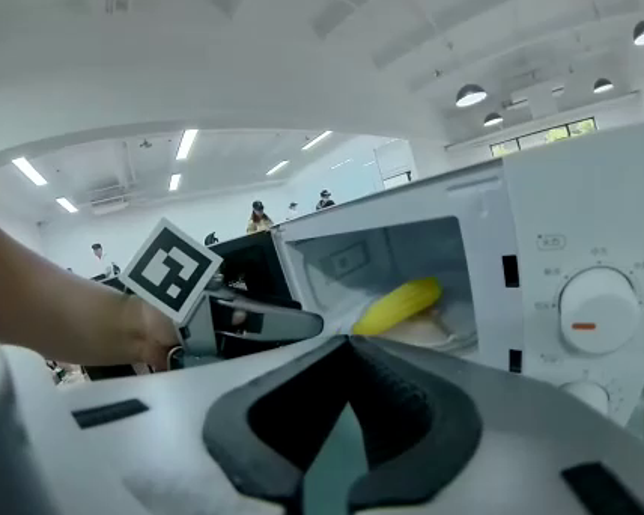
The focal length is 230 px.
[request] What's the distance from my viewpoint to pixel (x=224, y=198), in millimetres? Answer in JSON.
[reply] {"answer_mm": 6146}
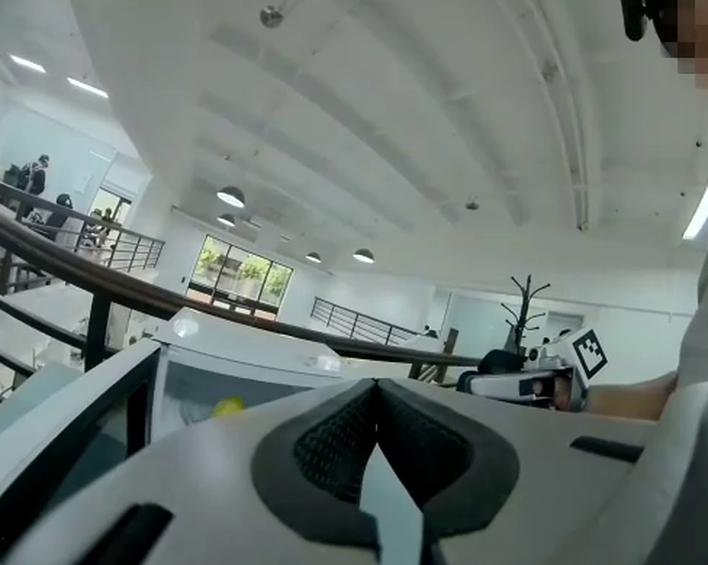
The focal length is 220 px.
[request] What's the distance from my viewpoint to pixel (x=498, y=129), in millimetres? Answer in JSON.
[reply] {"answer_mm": 2000}
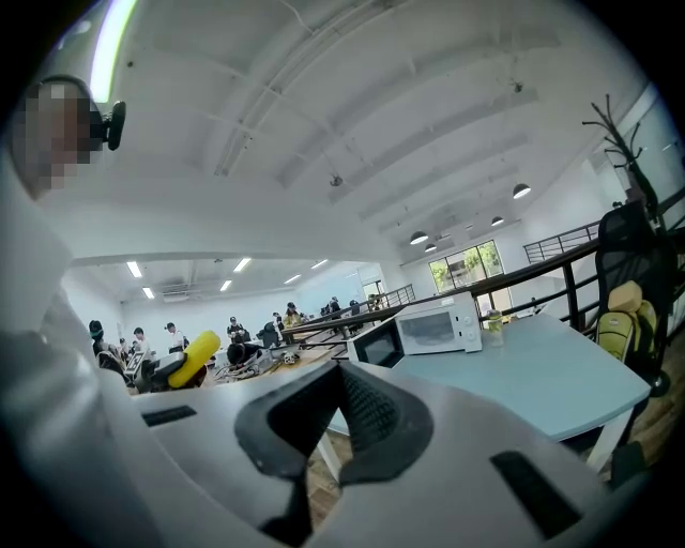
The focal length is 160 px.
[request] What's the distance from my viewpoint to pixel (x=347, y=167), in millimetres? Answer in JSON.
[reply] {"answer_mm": 3009}
